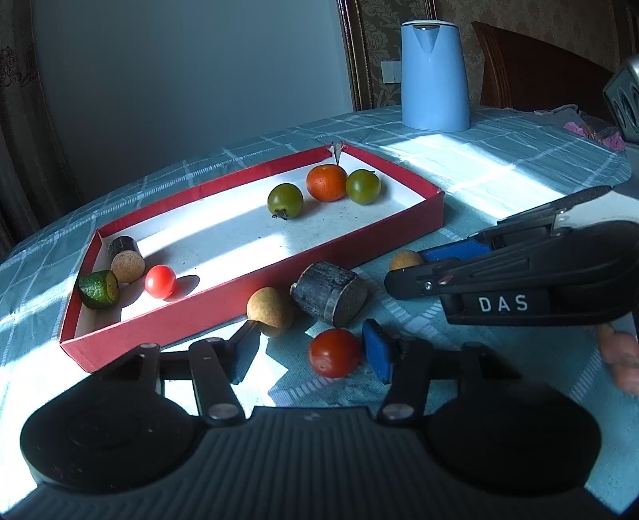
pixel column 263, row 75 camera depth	98.0 centimetres
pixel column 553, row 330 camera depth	13.0 centimetres
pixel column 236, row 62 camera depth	92.9 centimetres
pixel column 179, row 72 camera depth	89.9 centimetres
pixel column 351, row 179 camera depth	28.5 centimetres
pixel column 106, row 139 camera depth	94.8 centimetres
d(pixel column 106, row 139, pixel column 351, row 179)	117.7 centimetres
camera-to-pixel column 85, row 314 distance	19.1 centimetres
